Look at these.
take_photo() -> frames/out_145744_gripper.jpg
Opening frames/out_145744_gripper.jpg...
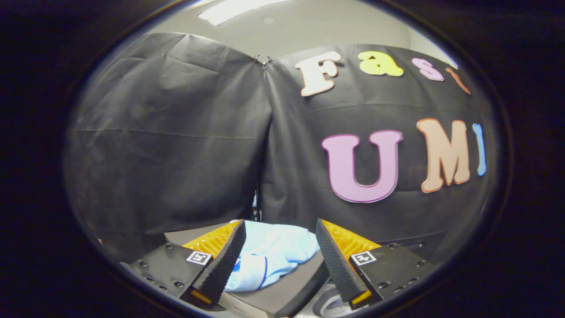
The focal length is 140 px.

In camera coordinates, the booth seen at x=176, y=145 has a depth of 34.8 cm.
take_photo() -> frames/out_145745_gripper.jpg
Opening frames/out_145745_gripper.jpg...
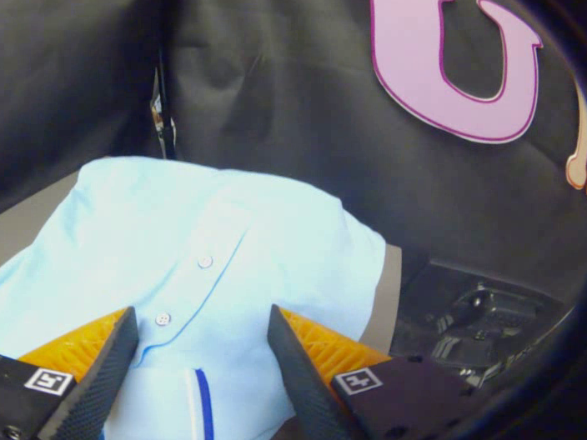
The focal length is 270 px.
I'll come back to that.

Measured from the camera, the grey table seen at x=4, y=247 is 13.4 cm away.
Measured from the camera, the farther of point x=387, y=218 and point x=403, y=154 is point x=387, y=218.
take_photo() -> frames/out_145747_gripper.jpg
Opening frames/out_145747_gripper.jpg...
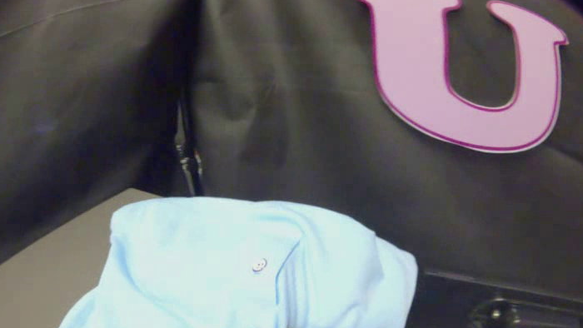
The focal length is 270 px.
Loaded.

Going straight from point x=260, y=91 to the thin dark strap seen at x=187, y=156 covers 18.5 cm.
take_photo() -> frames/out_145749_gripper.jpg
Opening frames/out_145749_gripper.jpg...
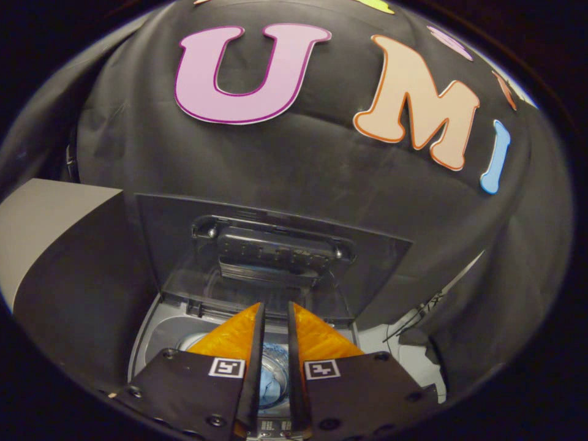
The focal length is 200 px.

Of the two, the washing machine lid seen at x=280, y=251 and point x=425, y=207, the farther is point x=425, y=207.
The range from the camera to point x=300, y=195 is 41.4 cm.
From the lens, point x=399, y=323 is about 107.8 cm away.
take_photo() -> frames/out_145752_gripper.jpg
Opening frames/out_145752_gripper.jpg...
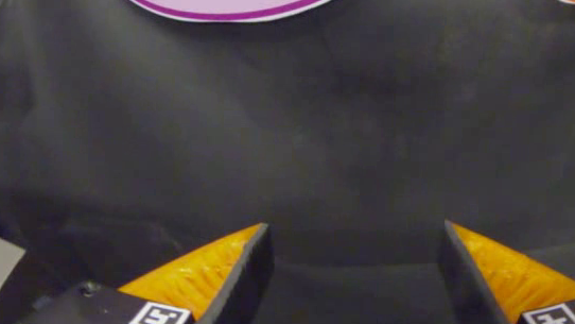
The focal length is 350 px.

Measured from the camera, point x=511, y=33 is 20.7 cm away.
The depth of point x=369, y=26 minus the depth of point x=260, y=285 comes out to 9.0 cm.
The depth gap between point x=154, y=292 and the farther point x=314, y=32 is 14.2 cm.
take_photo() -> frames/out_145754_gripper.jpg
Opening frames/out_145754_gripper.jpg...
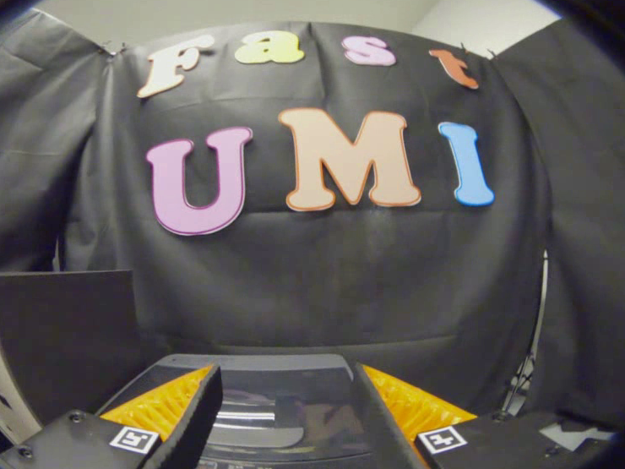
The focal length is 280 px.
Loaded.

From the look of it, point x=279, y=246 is 63.3 cm from the camera.
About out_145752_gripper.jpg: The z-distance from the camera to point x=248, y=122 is 31.6 cm.
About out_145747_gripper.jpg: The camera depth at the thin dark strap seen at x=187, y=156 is 48.0 cm.
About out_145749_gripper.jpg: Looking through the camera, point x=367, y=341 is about 94.5 cm away.
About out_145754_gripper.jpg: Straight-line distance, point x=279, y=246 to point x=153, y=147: 49.4 cm.
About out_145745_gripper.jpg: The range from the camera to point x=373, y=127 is 39.1 cm.
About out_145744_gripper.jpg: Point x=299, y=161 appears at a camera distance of 61.8 cm.
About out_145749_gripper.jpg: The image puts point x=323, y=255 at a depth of 22.9 cm.
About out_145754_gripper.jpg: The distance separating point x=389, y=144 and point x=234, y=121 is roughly 40.3 cm.
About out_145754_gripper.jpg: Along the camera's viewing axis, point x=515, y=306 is 66.3 cm out.
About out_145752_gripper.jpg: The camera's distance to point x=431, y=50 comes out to 23.2 cm.
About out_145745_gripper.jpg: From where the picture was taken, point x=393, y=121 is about 37.3 cm away.
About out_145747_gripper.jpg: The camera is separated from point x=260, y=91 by 44.3 cm.
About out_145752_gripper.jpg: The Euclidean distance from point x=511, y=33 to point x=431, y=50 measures 6.9 cm.
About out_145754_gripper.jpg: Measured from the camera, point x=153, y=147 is 66.2 cm away.
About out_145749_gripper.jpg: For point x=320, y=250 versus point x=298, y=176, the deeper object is point x=298, y=176.
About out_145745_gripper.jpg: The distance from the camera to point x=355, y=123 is 39.8 cm.
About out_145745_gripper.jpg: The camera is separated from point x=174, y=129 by 41.8 cm.
